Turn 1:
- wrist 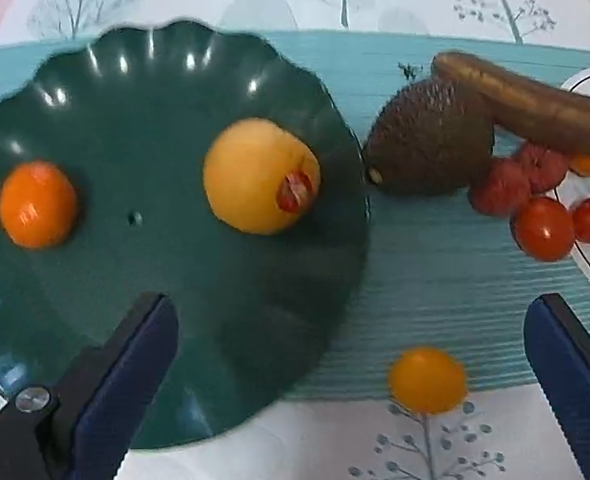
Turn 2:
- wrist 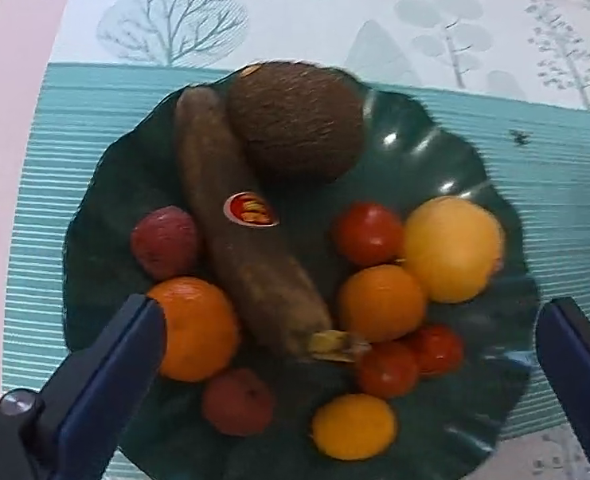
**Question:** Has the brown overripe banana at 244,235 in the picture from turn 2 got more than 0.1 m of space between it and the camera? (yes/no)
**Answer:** Yes.

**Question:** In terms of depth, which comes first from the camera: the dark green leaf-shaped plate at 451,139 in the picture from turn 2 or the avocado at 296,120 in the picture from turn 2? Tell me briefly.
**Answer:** The nearer one is the avocado.

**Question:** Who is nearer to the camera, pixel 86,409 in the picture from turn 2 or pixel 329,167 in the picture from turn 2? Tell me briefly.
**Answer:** Pixel 86,409 in the picture from turn 2 is in front.

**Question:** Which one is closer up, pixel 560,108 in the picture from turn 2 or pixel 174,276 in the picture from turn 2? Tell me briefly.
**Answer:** Pixel 174,276 in the picture from turn 2, by the look of it.

